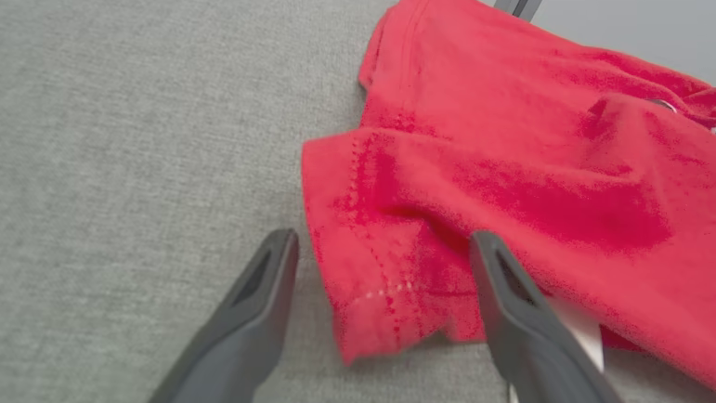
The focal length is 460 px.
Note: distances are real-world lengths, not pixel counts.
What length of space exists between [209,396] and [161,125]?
0.110m

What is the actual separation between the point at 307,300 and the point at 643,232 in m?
0.110

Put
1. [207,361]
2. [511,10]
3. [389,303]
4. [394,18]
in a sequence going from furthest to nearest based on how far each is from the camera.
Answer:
[511,10] → [394,18] → [389,303] → [207,361]

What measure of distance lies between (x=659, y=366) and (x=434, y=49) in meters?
0.170

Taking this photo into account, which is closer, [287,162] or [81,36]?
[287,162]

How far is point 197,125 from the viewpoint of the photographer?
158 mm

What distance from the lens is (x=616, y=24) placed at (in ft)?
1.987

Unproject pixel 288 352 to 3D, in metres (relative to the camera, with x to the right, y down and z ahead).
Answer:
(-0.016, 0.036, 0.110)

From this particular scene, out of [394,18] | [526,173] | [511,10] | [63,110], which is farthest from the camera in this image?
[511,10]

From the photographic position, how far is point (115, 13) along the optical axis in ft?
0.651

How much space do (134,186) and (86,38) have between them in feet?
0.275

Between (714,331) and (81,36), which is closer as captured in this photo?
(714,331)

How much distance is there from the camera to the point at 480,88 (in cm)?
20.1

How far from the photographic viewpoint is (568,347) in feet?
0.228

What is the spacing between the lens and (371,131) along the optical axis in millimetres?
122

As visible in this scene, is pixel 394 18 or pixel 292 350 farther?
pixel 394 18

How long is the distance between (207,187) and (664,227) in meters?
0.152

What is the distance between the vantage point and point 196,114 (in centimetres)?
16.1

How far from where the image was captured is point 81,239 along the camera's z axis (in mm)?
119

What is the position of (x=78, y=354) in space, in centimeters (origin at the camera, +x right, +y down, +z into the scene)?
(-5.9, 3.3, 10.0)

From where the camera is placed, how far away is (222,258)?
0.124 m

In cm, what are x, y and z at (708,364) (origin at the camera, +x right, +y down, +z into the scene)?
(9.4, 4.4, 11.2)

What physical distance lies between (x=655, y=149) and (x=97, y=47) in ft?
0.690
